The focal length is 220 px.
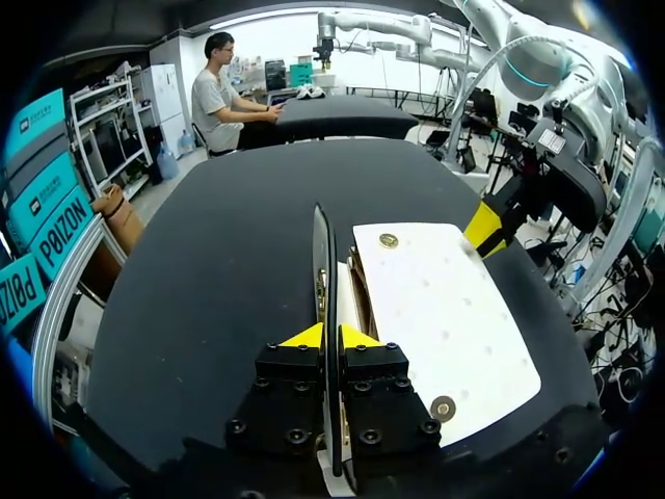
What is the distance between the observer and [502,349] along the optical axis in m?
0.115

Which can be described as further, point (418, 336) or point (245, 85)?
point (245, 85)

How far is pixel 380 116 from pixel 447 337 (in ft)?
3.408

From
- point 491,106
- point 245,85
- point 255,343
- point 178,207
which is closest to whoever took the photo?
point 255,343

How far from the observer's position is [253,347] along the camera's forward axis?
185mm

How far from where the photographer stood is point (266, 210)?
13.53 inches

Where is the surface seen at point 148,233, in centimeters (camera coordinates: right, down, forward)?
(-36.5, -2.8, 32.3)

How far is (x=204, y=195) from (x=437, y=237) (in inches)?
17.17

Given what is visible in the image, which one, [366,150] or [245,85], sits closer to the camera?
[366,150]

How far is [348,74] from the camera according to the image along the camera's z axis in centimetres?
352.6

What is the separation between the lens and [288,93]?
135.92 inches

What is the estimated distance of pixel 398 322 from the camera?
0.456ft

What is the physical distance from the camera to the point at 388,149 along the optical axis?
21.39 inches

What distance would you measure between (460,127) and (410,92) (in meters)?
3.325

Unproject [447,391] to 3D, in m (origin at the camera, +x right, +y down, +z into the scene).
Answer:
(0.071, 0.088, 0.100)

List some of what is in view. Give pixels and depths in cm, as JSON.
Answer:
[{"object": "bag", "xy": [436, 313], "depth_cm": 14.3}]

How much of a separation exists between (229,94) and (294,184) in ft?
3.992

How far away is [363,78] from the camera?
3602 millimetres
